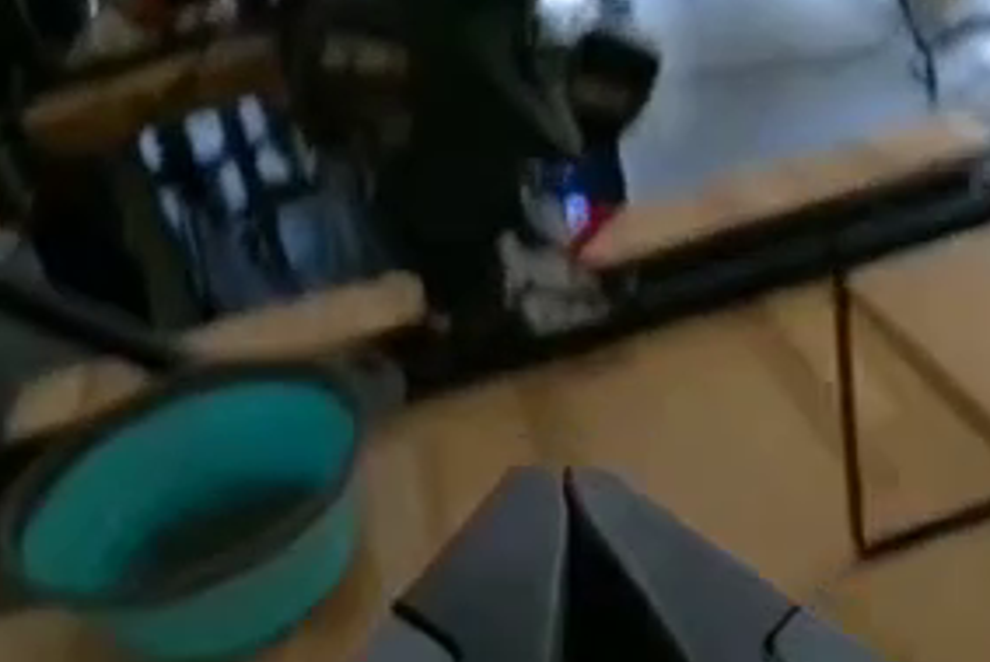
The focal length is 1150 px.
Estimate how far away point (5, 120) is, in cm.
172.5
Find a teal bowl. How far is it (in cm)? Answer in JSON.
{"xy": [180, 530], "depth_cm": 66.5}
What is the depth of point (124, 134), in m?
1.667
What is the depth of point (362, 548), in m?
0.622
